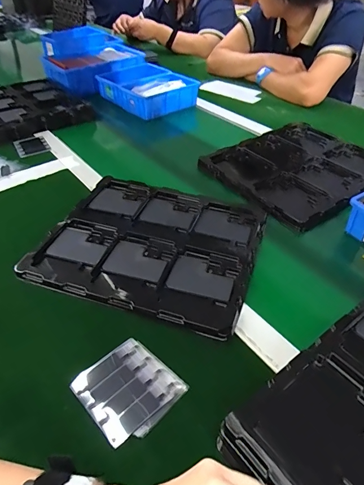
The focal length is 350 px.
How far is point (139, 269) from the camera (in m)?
0.550
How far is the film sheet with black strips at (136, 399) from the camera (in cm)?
38.3
